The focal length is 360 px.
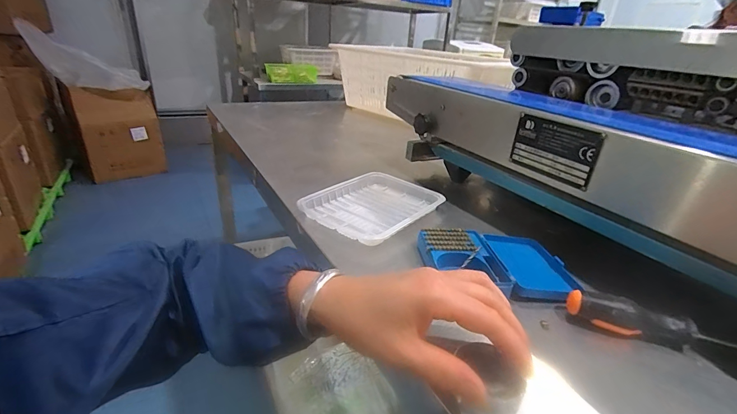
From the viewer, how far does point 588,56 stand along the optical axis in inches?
23.72

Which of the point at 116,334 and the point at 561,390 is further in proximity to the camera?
the point at 116,334

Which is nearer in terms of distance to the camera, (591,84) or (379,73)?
(591,84)

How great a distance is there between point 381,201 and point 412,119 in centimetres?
22.1

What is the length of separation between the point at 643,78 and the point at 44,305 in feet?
2.343

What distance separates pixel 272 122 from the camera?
35.79 inches

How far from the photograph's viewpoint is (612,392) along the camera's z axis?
26.0 centimetres

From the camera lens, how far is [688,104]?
0.465 metres

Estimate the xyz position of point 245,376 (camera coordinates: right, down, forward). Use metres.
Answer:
(-0.329, 0.452, 0.961)

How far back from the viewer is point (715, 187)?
557 mm

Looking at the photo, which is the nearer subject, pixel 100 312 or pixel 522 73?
pixel 100 312

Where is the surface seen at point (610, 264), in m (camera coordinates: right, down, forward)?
(0.318, 0.075, 0.471)

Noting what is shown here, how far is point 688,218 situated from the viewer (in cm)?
59.1

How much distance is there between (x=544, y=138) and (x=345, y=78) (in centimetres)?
85.2

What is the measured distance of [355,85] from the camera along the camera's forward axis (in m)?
1.169

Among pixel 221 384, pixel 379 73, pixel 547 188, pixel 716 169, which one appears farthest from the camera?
pixel 379 73

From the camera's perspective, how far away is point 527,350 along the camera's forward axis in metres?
0.239

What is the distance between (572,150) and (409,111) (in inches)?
13.05

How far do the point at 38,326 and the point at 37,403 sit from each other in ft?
0.164

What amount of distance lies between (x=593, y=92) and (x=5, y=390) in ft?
2.397

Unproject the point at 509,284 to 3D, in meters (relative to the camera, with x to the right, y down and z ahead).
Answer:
(0.132, 0.072, 0.336)

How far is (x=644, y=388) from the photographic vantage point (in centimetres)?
26.6

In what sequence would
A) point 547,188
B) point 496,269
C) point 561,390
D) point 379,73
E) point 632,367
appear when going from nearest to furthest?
point 561,390
point 632,367
point 496,269
point 547,188
point 379,73
